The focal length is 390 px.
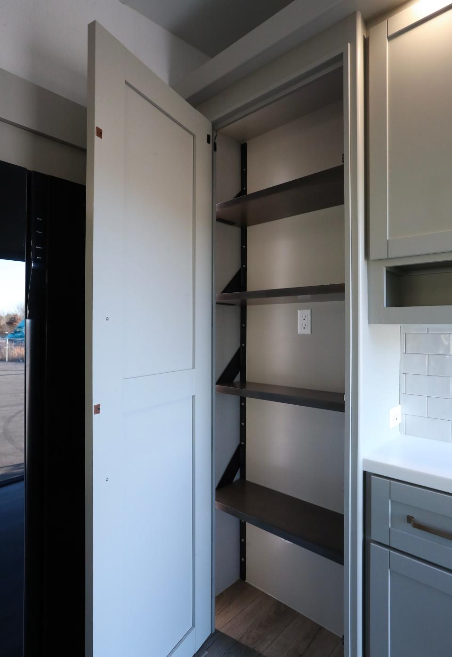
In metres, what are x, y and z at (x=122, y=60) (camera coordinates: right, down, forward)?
(-0.33, -0.85, 1.22)

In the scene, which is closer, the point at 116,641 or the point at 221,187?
the point at 116,641

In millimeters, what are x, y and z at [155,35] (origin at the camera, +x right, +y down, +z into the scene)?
(-331, -1368, 1798)

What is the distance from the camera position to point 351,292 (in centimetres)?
131

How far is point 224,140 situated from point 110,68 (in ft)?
3.24

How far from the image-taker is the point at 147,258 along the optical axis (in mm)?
1342

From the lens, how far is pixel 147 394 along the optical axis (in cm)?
133

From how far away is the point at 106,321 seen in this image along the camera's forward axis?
1.16 m

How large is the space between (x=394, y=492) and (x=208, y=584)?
980mm

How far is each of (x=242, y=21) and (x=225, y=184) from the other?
74cm

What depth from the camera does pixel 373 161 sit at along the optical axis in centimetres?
131

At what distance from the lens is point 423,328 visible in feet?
5.18

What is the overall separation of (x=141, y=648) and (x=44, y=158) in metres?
1.77

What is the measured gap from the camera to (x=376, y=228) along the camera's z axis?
1.31 m

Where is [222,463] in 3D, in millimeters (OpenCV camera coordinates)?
(-19, 723, 2057)

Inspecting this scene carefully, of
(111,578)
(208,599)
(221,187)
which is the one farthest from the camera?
(221,187)

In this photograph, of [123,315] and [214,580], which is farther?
[214,580]

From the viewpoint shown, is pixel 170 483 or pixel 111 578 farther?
pixel 170 483

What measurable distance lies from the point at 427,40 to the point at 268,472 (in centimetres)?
192

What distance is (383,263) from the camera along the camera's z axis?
4.31ft

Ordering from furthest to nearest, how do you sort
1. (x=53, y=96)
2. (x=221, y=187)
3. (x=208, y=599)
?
(x=221, y=187) → (x=208, y=599) → (x=53, y=96)

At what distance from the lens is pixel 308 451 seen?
190 cm

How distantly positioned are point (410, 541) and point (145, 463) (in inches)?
35.2
